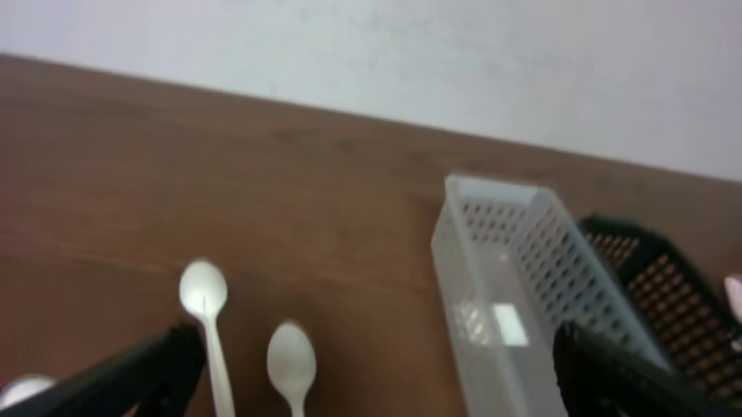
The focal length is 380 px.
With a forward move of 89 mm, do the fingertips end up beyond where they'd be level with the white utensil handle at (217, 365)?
No.
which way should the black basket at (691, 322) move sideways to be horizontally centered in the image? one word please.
left
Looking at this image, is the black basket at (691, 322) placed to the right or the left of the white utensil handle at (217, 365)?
right
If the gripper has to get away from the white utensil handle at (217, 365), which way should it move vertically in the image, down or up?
up
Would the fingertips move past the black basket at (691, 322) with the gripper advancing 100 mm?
No.
